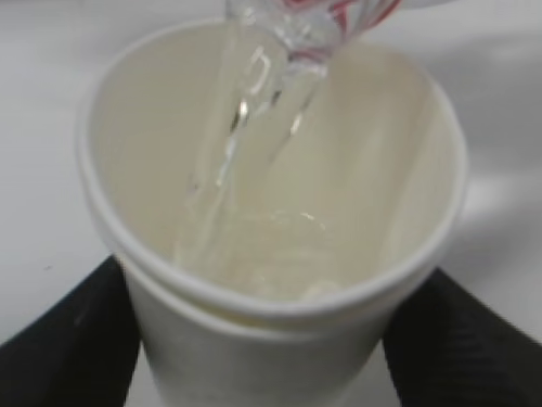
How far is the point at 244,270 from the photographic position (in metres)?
0.161

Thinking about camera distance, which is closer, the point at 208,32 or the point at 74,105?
the point at 208,32

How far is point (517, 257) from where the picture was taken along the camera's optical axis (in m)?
0.224

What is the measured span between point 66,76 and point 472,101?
239 mm

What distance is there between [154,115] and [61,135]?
0.589ft

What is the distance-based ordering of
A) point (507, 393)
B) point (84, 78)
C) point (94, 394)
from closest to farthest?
point (507, 393) → point (94, 394) → point (84, 78)

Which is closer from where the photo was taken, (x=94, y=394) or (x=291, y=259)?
(x=94, y=394)

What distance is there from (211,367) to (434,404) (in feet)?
0.128

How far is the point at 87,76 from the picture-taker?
315mm

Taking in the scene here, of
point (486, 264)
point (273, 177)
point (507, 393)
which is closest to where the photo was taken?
point (507, 393)

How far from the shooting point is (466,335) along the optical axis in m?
0.084

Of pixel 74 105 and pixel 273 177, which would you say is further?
pixel 74 105

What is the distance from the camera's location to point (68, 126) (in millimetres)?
280

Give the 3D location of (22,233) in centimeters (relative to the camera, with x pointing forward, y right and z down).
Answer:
(22.6, -10.5, 1.3)

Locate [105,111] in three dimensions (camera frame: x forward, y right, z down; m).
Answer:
(0.104, -0.033, -0.018)

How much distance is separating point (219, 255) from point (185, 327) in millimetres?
73

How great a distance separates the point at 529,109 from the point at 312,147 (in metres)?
0.220

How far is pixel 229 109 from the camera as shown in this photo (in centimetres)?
12.8

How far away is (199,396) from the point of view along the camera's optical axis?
0.374 ft

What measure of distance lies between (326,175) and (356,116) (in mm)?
21

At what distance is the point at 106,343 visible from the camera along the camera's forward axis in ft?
0.316

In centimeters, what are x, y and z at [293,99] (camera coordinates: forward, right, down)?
(12.6, 0.5, -2.5)

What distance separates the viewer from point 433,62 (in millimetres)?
339
